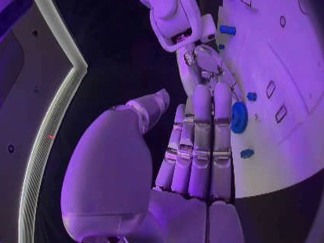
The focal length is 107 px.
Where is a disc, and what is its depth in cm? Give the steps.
Position in the image: (239, 118)
Edges: (239, 102), (239, 133)
Apparent span = 133 − 102 = 31 px
Actual span ≈ 5.9 cm
Depth = focal length × actual span / apparent span = 107 × 5.9 / 31 = 20.4 cm
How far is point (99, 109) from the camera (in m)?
0.939
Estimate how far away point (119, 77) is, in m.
1.003
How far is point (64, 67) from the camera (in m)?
1.058
